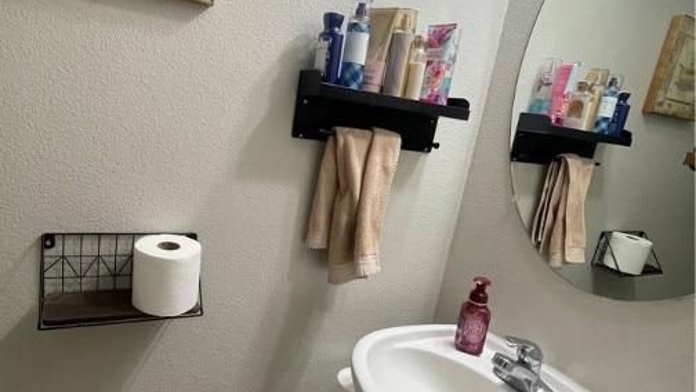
- width across the toilet paper roll seen at (x=166, y=273): 0.107 m
- width of the beige hand towel seen at (x=352, y=200): 0.138 m
- the black wire toilet paper holder seen at (x=93, y=279) max extent: 0.275 m
- the beige hand towel seen at (x=352, y=200) to the toiletry bottle seen at (x=355, y=44) straight line: 0.284 m
